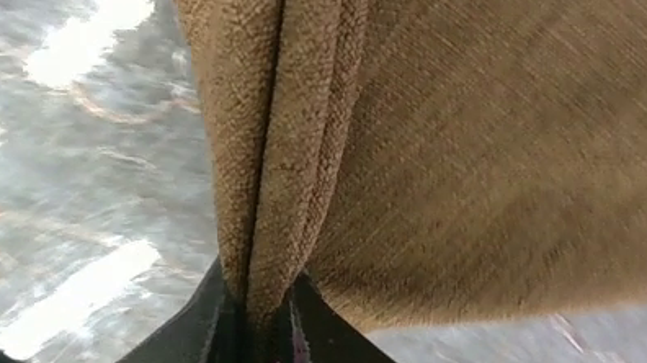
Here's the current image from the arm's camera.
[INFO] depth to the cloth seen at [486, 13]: 12.7 centimetres
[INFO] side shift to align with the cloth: Right: 4.6 centimetres
